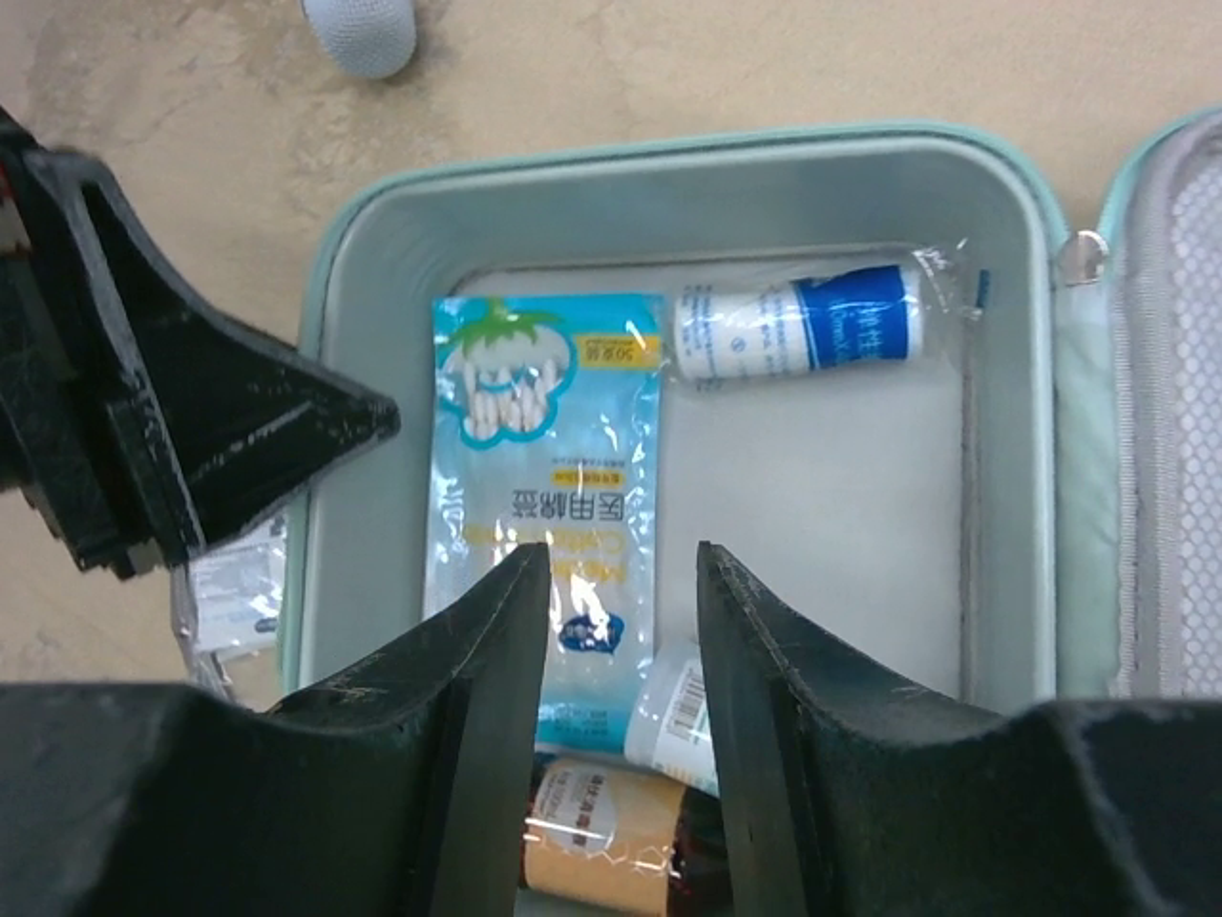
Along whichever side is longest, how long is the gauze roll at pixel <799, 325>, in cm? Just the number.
8.5

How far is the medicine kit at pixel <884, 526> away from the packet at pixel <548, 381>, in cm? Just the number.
13.5

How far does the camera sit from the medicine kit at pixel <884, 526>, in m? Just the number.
0.267

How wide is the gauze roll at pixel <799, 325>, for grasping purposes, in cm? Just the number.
3.2

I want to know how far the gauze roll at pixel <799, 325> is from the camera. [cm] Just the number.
25.2

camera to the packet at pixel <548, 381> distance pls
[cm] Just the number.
29.0

